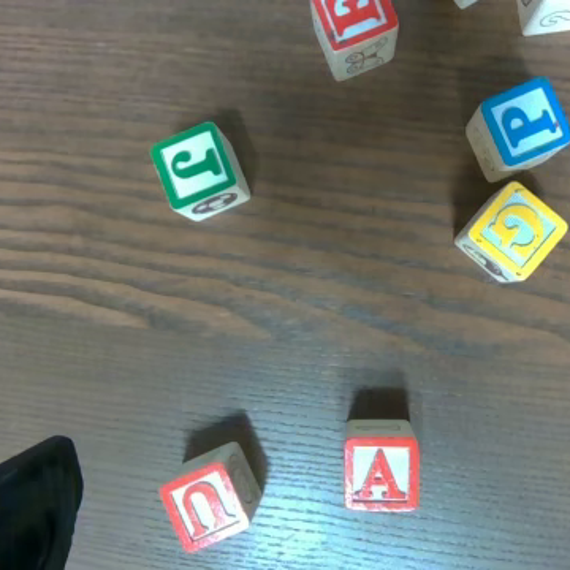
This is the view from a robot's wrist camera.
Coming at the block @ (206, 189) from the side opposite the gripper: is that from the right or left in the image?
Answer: Left
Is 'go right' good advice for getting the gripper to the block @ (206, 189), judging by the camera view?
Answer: No
